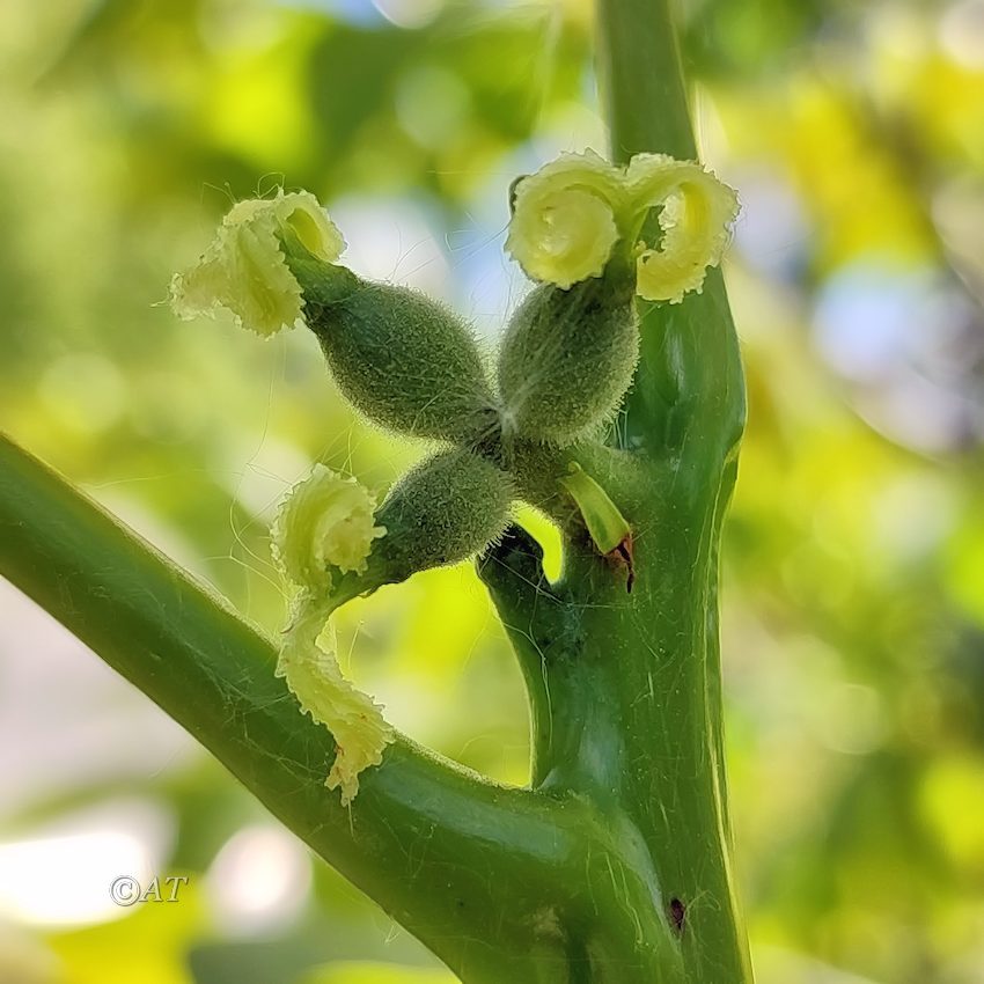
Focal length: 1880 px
For a two-finger grasp, how wide is the young fruit at pixel [398, 355]? -> Approximately 0.6 cm
Give the true size of the young fruit at pixel [398, 355] along its longest axis. -> Approximately 1.2 cm
